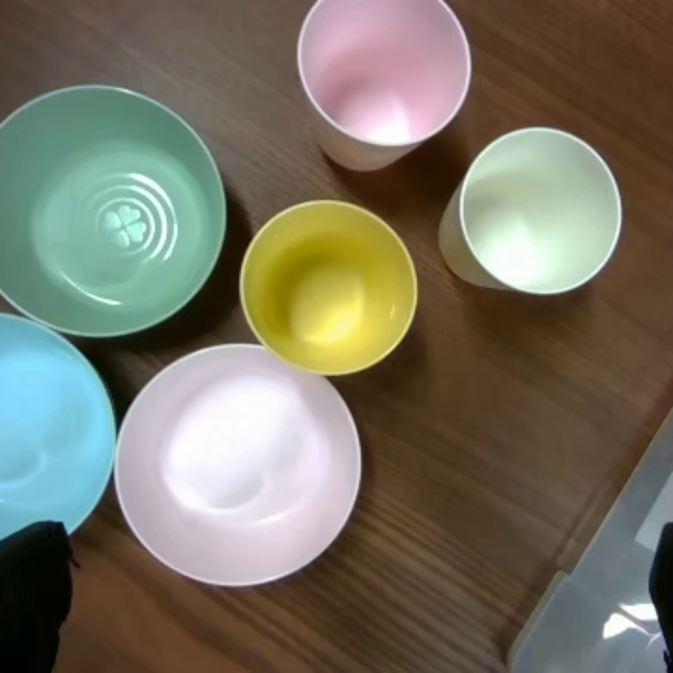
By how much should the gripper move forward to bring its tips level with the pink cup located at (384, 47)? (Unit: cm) 28.1
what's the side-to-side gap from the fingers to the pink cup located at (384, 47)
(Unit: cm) 1.0 to the right
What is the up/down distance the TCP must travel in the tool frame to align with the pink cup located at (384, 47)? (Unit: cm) 6.9 up
